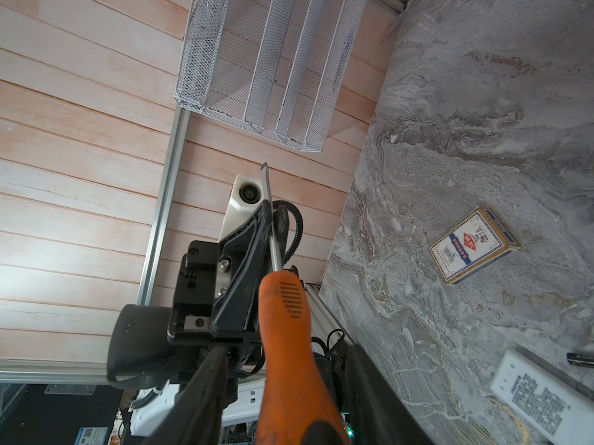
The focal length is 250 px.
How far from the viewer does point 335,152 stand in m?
0.685

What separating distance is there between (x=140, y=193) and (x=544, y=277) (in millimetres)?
686

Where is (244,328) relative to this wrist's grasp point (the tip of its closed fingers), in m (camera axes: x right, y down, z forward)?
(-0.028, 0.015, 0.067)

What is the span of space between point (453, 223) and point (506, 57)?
8.89 inches

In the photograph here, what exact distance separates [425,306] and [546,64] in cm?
32.7

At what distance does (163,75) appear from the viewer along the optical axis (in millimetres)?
515

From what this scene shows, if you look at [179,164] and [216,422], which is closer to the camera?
[216,422]

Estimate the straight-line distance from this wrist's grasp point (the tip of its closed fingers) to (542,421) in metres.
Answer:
0.304

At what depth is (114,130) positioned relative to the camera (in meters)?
0.509

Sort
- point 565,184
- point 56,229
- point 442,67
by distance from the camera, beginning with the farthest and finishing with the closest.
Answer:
point 56,229 → point 442,67 → point 565,184

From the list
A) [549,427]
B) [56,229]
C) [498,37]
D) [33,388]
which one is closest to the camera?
[549,427]

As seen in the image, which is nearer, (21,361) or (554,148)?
(554,148)

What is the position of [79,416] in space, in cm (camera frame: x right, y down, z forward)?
(-57.0, 47.6, 62.5)

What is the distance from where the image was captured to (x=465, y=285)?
34.8 centimetres

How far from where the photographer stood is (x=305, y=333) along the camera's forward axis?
9.2cm

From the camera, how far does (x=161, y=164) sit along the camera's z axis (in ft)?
1.799

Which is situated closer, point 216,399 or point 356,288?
point 216,399

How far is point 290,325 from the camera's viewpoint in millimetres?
92

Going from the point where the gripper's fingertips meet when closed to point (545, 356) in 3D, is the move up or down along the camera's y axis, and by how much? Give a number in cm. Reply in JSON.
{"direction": "down", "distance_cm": 7.7}

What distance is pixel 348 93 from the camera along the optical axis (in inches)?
26.01

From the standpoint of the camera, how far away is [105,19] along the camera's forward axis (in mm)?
466

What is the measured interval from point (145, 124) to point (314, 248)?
511mm

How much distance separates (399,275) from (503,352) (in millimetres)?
171

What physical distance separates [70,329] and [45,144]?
39.7cm

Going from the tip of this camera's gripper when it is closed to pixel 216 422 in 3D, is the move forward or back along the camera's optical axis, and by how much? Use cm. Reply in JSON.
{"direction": "back", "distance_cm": 1.7}

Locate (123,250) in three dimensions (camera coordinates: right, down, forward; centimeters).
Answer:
(-40.9, 6.1, 56.3)

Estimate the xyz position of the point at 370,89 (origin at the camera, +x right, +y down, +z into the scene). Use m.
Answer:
(0.196, -0.338, 0.679)
